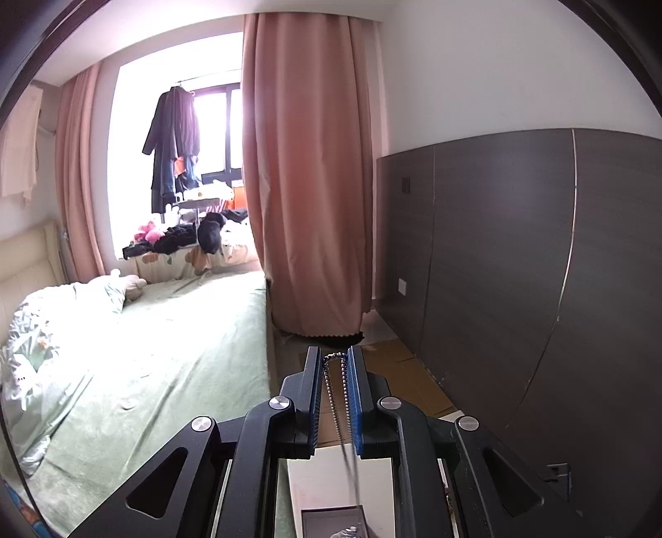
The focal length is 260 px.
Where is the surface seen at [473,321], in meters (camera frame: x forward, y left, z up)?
(0.929, -0.574, -0.138)

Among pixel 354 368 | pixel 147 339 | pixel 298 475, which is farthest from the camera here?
pixel 147 339

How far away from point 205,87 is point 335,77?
1.679 meters

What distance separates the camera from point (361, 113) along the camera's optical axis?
1.376 meters

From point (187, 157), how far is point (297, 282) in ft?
5.041

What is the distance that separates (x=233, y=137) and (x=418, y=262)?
2.170 metres

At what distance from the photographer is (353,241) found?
1576mm

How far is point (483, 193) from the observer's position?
77.7 centimetres

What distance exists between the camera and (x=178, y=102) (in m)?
1.354

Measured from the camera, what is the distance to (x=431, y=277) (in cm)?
121.8

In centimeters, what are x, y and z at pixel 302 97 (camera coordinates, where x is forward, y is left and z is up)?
(121.5, 18.5, 114.3)

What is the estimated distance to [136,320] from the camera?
101.7 centimetres

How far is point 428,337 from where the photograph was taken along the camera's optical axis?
4.230ft

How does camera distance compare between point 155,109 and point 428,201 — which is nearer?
point 428,201

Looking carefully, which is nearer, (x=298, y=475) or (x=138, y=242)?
(x=298, y=475)

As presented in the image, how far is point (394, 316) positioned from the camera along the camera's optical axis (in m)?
1.702

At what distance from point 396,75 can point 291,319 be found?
1.744 m
